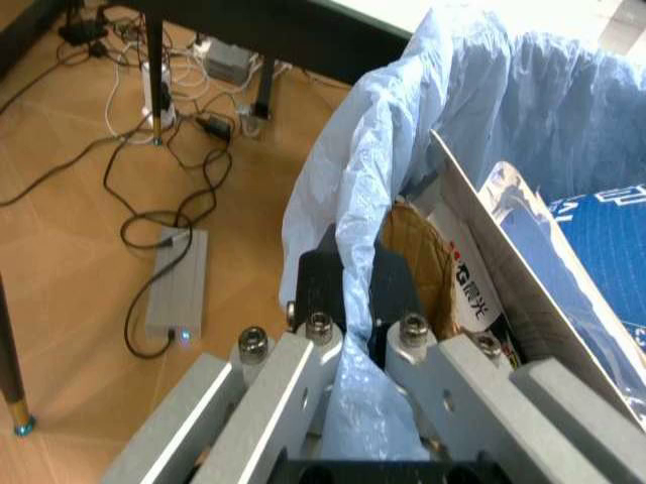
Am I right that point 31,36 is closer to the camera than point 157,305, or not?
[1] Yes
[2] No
[2] No
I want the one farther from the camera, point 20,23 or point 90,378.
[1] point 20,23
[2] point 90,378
[1] point 20,23
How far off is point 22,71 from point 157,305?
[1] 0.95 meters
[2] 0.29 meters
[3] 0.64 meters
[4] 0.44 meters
[1] 0.95 meters
